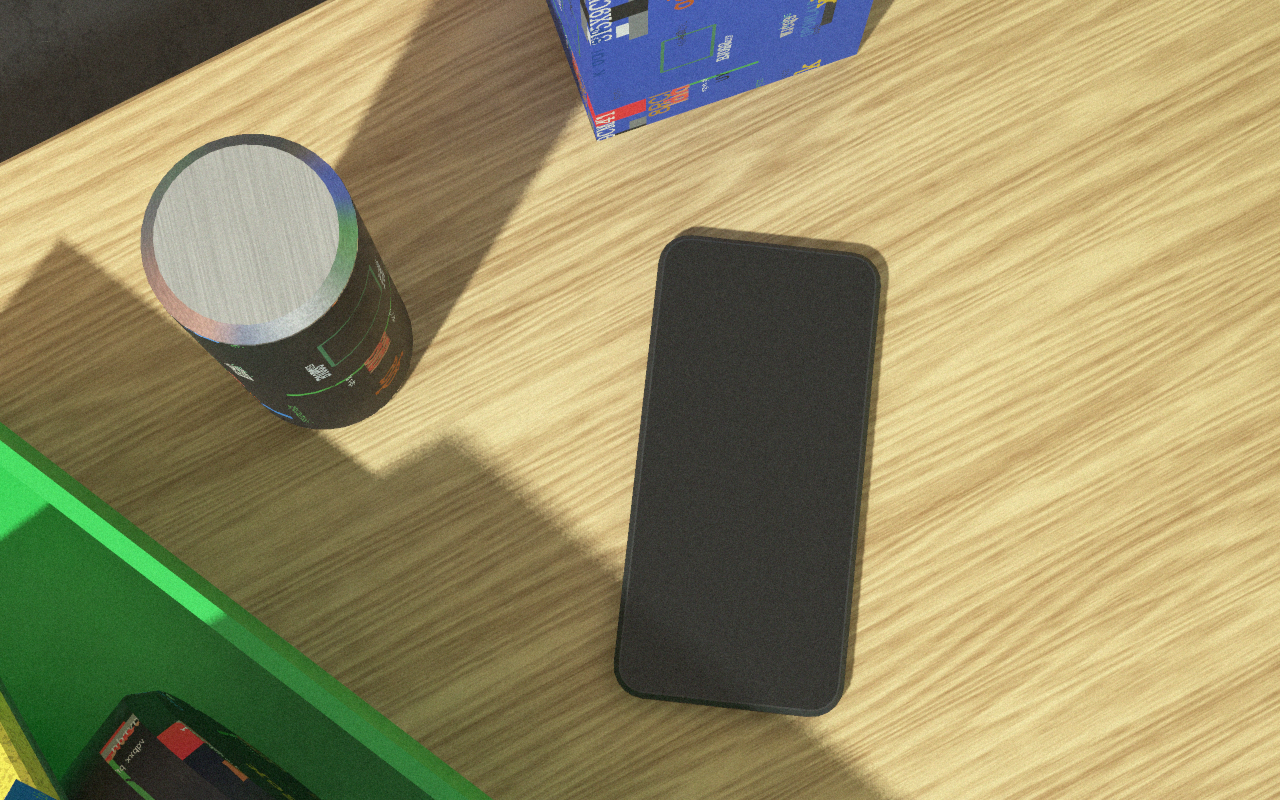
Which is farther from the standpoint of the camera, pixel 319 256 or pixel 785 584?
pixel 785 584

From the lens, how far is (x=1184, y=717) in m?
0.610

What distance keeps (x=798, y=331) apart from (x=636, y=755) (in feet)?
0.445

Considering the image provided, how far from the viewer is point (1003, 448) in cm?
62.4

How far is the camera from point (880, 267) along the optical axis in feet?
2.081

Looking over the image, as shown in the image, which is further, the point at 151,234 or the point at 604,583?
the point at 604,583

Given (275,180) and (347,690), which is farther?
(347,690)

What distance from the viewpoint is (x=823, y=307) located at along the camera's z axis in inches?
24.55

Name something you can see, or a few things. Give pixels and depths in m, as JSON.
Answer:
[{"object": "can", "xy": [278, 279], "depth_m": 0.496}]

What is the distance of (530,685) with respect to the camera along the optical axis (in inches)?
24.07

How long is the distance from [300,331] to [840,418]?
0.613 ft

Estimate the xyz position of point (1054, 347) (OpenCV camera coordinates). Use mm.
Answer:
(127, -16, 630)

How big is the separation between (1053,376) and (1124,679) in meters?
0.093

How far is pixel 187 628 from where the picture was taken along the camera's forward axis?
61.1 cm

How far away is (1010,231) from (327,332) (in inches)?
9.09

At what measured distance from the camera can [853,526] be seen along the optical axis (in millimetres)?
612

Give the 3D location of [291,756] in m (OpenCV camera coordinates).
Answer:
(-0.102, 0.105, 0.605)

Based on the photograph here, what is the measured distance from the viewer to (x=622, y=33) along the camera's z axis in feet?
1.820
